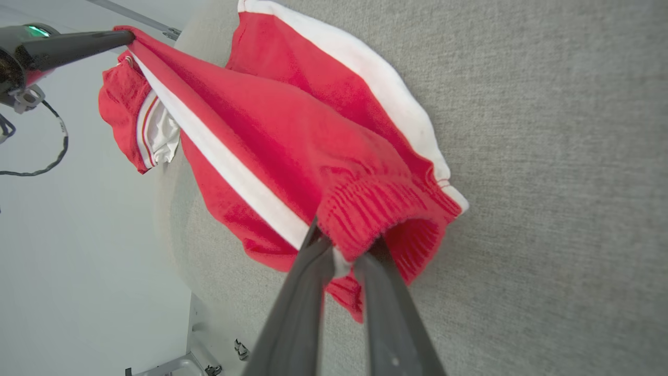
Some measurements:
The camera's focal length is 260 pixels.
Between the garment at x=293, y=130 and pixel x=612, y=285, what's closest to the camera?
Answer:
pixel x=612, y=285
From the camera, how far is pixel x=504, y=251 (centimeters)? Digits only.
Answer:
12.2
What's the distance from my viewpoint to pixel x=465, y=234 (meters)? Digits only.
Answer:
0.133
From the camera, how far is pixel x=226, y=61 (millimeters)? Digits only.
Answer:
330
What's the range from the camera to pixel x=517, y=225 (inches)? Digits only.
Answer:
4.7
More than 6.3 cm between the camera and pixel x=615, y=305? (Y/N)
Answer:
Y
